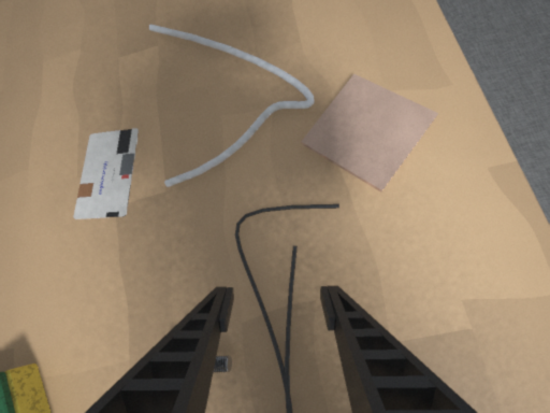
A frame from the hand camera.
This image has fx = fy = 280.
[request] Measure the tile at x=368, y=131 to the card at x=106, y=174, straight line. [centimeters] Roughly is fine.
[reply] 23
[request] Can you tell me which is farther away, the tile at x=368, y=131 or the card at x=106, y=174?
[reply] card
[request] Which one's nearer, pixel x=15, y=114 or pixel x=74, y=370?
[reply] pixel x=74, y=370
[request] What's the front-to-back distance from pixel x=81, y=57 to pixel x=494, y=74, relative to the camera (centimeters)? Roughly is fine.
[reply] 60
